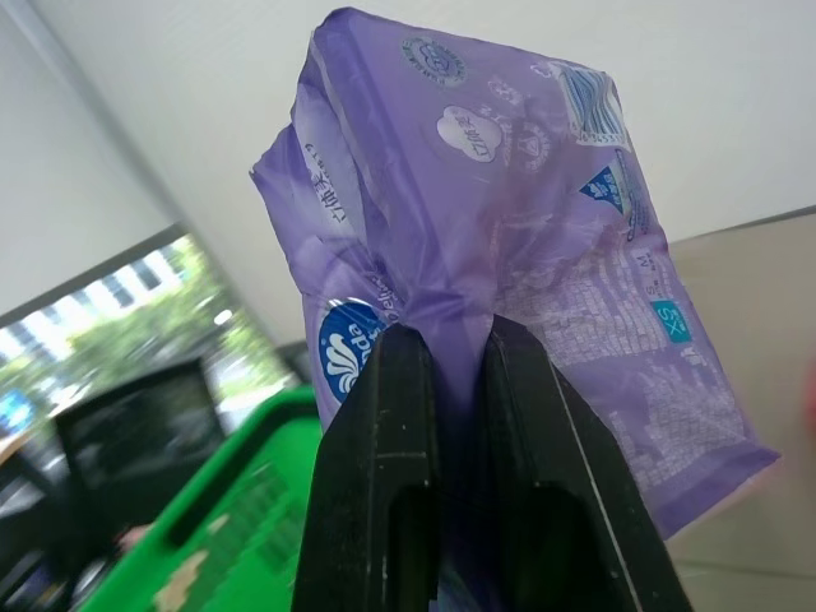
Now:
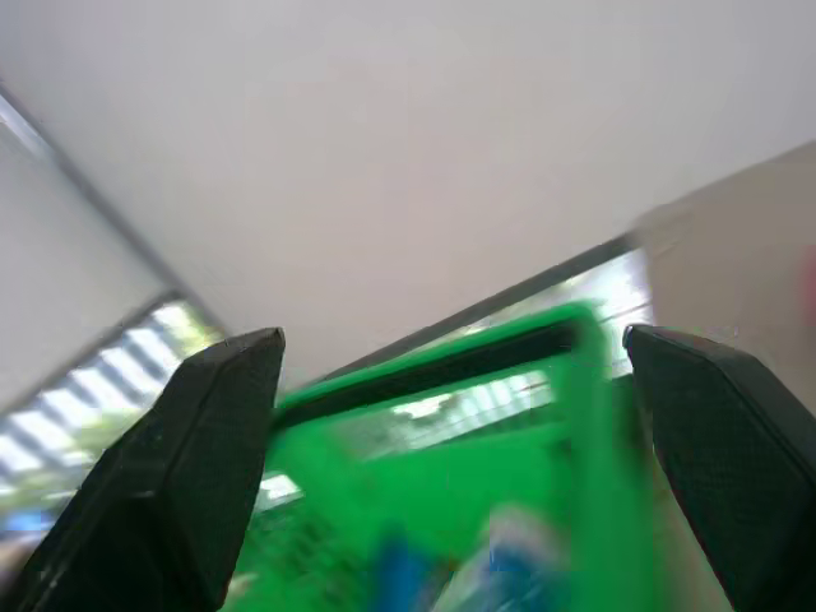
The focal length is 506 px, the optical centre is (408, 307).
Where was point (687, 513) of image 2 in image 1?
on the gripper
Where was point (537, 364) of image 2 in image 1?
moved
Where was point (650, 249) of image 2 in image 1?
hidden
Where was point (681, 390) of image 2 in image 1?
on the gripper
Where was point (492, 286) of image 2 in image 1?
hidden
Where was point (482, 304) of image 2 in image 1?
hidden
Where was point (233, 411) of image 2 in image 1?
on the gripper
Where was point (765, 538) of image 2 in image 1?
on the gripper
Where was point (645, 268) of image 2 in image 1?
hidden
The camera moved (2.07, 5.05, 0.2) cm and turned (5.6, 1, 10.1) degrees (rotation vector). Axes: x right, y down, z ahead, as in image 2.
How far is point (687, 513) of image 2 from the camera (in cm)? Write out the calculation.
Same point in image 1: it moves with the camera, so can't triangulate
Depth by eye ≈ 8.0 cm
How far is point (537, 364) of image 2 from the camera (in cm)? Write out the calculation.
Same point in image 1: it moved, so can't triangulate
Depth by eye ≈ 30.1 cm
